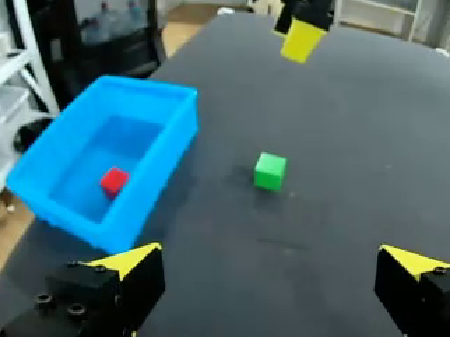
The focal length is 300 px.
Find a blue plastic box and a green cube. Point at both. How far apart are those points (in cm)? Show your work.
Blue plastic box: pixel (134, 126), depth ≈ 41.6 cm
Green cube: pixel (271, 165), depth ≈ 34.4 cm
Difference across the image ≈ 21.4 cm
Depth difference = 41.6 - 34.4 = 7.2 cm
Straight-line distance = √(difference across the image² + depth difference²) = √(21.4² + 7.2²) = 22.6 cm
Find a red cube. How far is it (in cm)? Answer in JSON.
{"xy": [112, 182], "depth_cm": 30.3}
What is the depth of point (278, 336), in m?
0.224
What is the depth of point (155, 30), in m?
1.142
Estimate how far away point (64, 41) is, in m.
0.901
